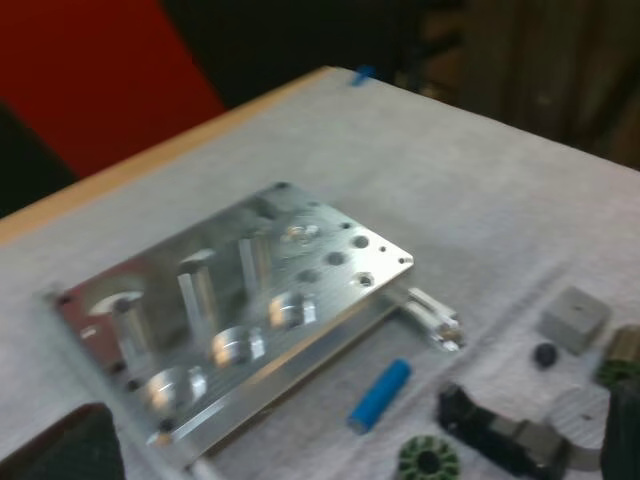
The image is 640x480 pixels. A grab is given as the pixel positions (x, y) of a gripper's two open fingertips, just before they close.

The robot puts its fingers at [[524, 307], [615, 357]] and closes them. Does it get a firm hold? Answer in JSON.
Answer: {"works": false, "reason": "blocked"}

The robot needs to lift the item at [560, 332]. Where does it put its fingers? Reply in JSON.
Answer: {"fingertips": [[533, 317], [590, 355]]}

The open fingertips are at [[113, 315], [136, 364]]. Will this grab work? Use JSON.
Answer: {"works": true}

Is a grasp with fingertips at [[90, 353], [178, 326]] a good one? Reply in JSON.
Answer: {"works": true}

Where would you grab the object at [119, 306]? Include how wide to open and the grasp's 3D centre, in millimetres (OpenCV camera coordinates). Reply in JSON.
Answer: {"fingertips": [[90, 352], [175, 319]], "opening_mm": 60, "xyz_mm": [-139, 59, 429]}

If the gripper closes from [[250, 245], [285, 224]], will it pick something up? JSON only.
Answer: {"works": false, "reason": "misses"}

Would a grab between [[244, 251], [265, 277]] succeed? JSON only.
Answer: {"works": true}

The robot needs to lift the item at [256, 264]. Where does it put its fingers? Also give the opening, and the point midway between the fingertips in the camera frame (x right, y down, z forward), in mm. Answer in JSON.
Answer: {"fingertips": [[218, 278], [290, 250]], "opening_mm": 62, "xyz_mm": [-61, 10, 482]}

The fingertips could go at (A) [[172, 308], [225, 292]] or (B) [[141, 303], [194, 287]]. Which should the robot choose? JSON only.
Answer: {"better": "A", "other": "finger_hits_object"}

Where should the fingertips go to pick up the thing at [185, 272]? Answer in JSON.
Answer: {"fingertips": [[170, 305], [226, 290]]}

